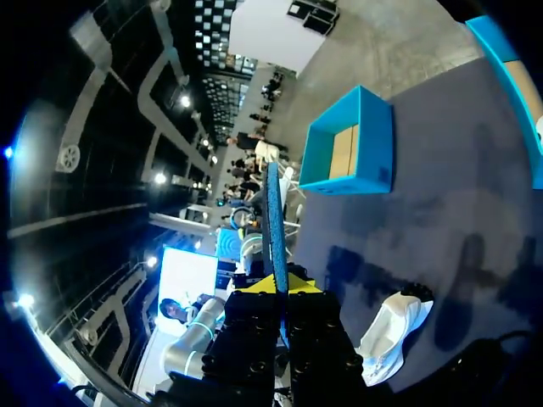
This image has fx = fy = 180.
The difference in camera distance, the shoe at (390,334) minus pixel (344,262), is -29 centimeters.
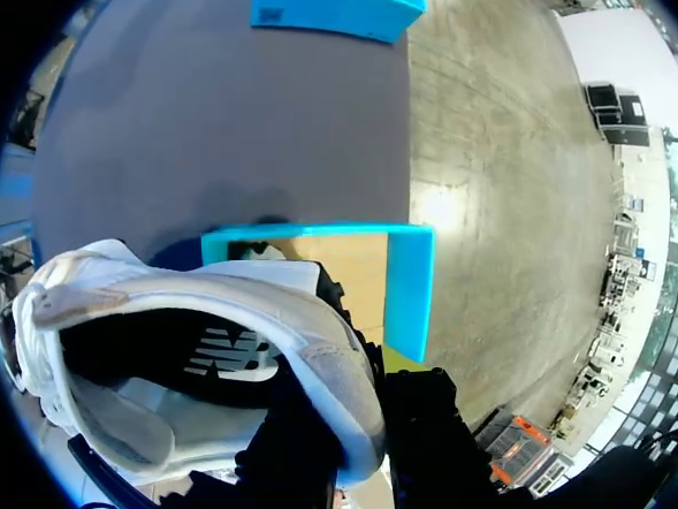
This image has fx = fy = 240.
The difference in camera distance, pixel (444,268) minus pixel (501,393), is -74 centimeters.
